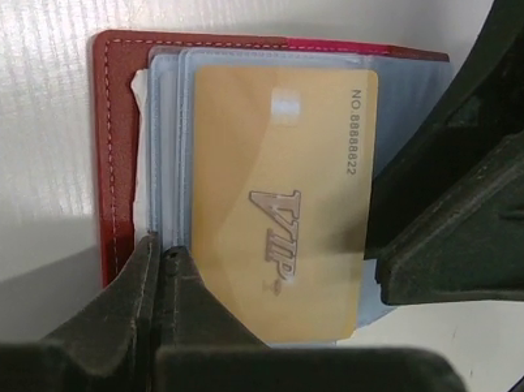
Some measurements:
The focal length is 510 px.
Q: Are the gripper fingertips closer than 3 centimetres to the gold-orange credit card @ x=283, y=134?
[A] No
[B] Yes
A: A
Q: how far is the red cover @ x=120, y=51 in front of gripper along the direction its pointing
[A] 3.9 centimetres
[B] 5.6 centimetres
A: A
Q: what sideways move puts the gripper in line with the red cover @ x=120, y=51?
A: left 1.3 centimetres
